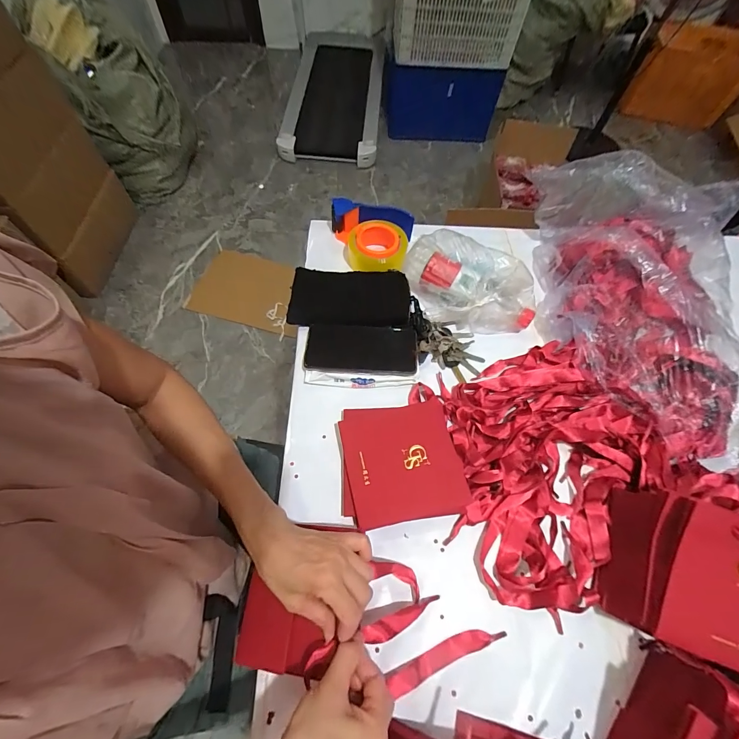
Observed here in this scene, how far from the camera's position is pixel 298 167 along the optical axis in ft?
6.728

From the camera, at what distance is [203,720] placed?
1.395ft

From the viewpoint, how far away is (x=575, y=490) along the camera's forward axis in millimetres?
471

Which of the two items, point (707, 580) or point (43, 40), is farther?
point (43, 40)

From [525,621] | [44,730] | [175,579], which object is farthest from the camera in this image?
[525,621]

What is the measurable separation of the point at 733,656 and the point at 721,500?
5.50 inches

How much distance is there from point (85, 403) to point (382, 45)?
2.787 meters

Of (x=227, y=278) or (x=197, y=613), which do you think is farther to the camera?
(x=227, y=278)

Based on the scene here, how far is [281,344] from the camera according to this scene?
1.501m

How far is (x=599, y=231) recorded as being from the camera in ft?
1.829

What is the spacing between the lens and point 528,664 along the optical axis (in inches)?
15.03

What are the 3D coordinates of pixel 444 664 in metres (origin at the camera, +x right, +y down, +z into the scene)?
(0.081, 0.317, 0.377)

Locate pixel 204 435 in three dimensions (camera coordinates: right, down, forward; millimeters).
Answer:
(-180, 72, 382)

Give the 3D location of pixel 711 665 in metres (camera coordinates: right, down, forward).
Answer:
(0.320, 0.277, 0.328)

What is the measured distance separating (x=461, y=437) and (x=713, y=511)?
0.252 metres

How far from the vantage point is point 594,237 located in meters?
0.560

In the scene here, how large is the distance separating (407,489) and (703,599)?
30.1cm

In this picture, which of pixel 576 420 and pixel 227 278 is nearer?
pixel 576 420

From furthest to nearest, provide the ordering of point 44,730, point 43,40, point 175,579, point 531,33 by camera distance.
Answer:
1. point 531,33
2. point 43,40
3. point 175,579
4. point 44,730

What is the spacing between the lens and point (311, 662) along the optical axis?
0.340 meters

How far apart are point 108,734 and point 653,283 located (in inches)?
29.58

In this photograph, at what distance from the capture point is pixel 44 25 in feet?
4.824

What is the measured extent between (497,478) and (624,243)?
42.2 cm
